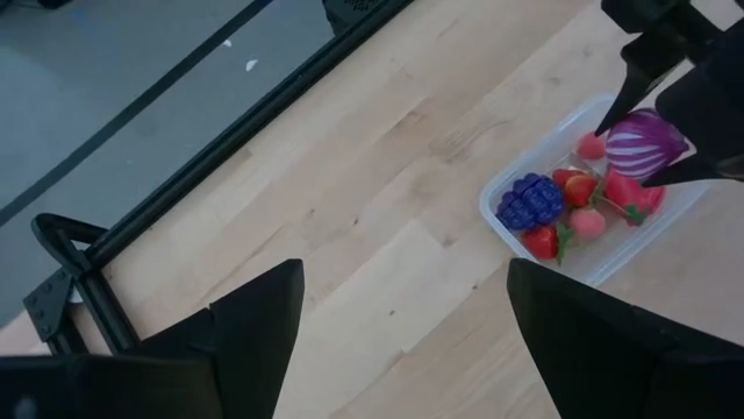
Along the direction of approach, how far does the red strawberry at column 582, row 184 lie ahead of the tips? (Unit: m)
0.228 m
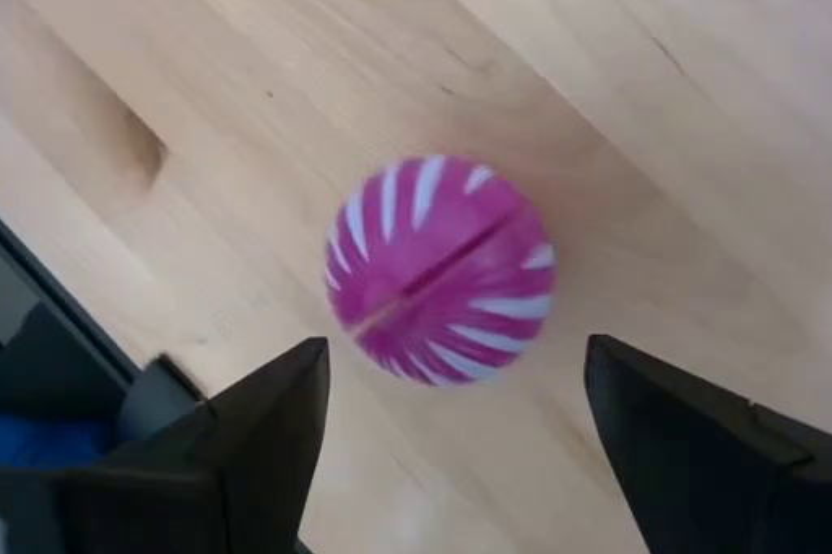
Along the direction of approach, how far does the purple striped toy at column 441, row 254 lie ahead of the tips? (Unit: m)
0.007 m
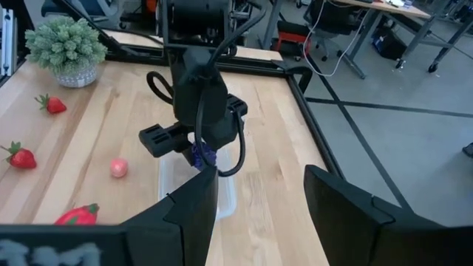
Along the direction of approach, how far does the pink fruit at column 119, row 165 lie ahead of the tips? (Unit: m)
0.277 m
